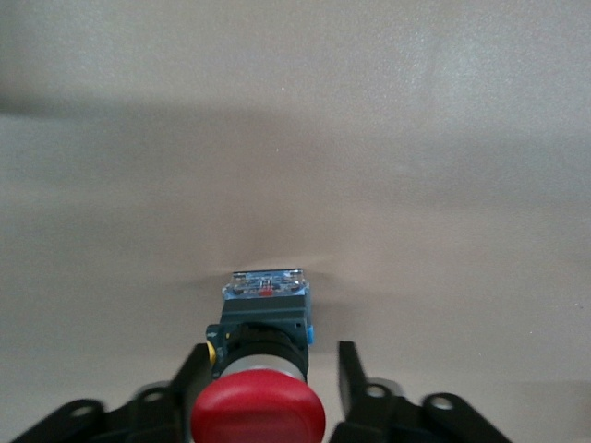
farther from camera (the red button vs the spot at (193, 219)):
The spot at (193, 219).
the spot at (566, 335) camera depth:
18.8 cm.
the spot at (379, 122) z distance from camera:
14.7 cm.
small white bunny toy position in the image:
Not in the image.
